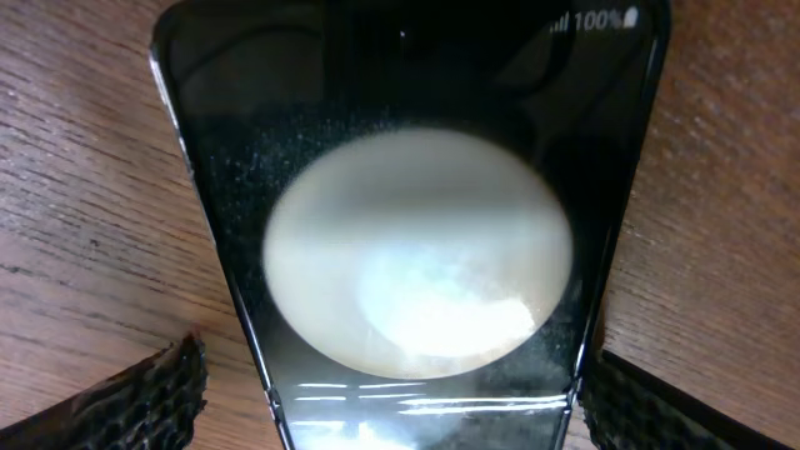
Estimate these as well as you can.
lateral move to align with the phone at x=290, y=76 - 16 millimeters to the left.
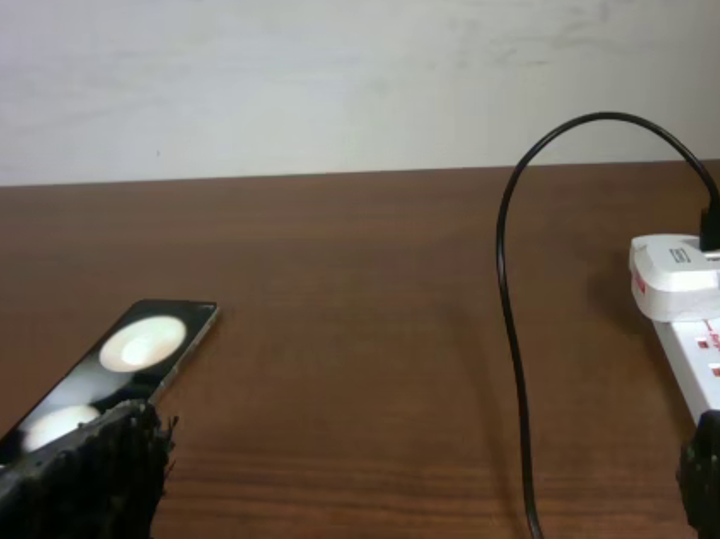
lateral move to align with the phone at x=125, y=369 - 204 millimeters to the left.
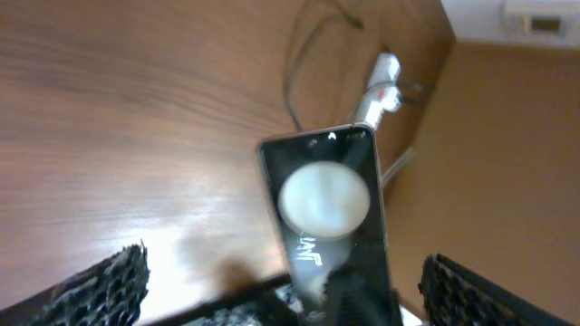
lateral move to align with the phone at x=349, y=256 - 45 millimeters to the right.
